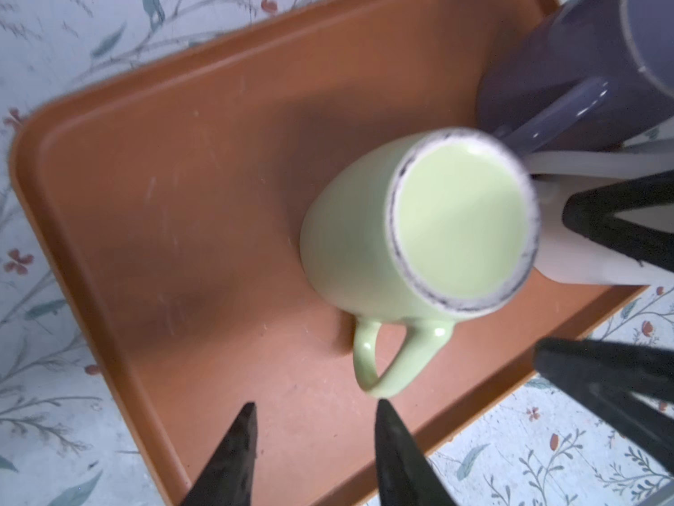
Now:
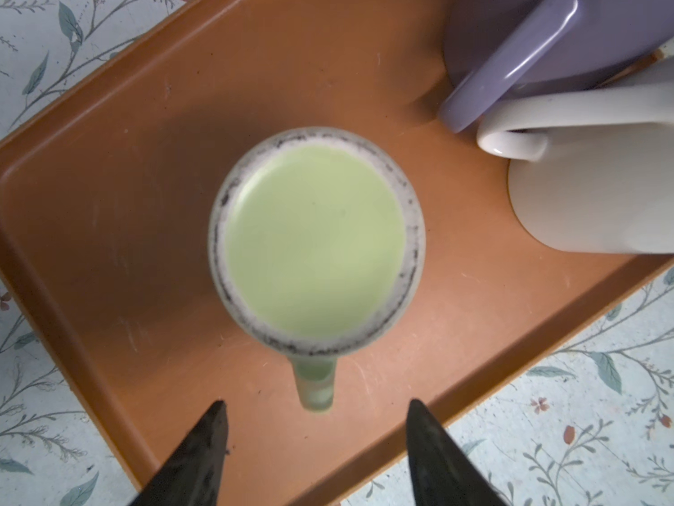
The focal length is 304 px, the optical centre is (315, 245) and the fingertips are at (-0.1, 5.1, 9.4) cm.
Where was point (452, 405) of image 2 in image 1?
[465, 411]
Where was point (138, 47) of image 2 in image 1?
[227, 41]
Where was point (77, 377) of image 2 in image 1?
[104, 355]
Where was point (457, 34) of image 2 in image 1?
[493, 97]
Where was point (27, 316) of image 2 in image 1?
[61, 284]
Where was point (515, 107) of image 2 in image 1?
[543, 157]
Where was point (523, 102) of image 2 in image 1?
[551, 154]
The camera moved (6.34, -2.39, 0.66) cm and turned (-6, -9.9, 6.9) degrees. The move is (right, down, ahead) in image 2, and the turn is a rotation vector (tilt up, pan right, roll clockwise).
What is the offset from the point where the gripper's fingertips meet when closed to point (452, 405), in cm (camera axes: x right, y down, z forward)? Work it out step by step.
Same point in image 1: (465, 411)
Lens distortion: small
Corrected for the turn = (465, 411) rotated by (6, 9.9, -6.9) degrees = (546, 364)
Shift in x = 546 - 452 = 94 px
Pixels from centre = 546 - 315 = 231 px
Depth = (focal length · move right - pixels from centre · move ahead) / shift = (304 · 6.34 - 231 · 0.66) / 94 = (1927.36 - 152.46) / 94 = 1774.9 / 94 = 18.9 cm
Right of the camera ≈ 8.5 cm
Down from the camera ≈ 9.3 cm
Offset = (right, down, depth) - fingertips = (8.5, 9.3, 18.9) - (-0.1, 5.1, 9.4) = (8.6, 4.2, 9.5) cm
Would the fingertips close on that exact spot? no
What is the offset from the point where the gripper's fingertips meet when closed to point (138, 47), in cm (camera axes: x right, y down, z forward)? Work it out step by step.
Same point in image 1: (227, 41)
Lens distortion: small
Corrected for the turn = (227, 41) rotated by (6, 9.9, -6.9) degrees = (251, 11)
Shift in x = 251 - 138 = 113 px
Pixels from centre = 251 - 315 = -64 px
Depth = (focal length · move right - pixels from centre · move ahead) / shift = (304 · 6.34 - (-64) · 0.66) / 113 = (1927.36 - (-42.24)) / 113 = 1969.6 / 113 = 17.4 cm
Right of the camera ≈ -10.2 cm
Down from the camera ≈ -10.6 cm
Offset = (right, down, depth) - fingertips = (-10.2, -10.6, 17.4) - (-0.1, 5.1, 9.4) = (-10.1, -15.7, 8.0) cm
Would the fingertips close on that exact spot? no
